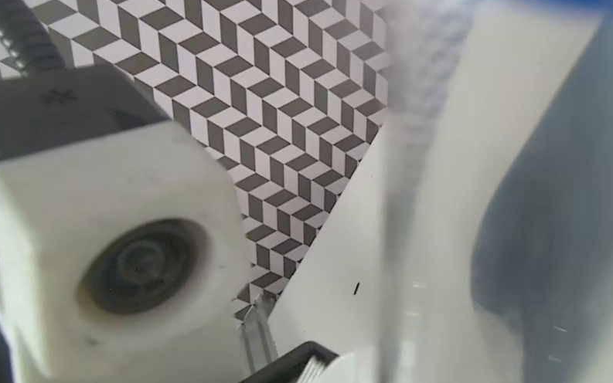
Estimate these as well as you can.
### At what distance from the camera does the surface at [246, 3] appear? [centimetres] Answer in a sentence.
The camera is 55.3 cm from the surface at [246, 3].

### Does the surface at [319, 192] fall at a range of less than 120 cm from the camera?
Yep

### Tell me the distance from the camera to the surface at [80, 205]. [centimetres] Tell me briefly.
About 7.8 cm.

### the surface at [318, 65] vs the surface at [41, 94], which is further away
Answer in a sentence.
It would be the surface at [318, 65].

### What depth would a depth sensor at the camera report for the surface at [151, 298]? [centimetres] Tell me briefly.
8.9 cm or so.

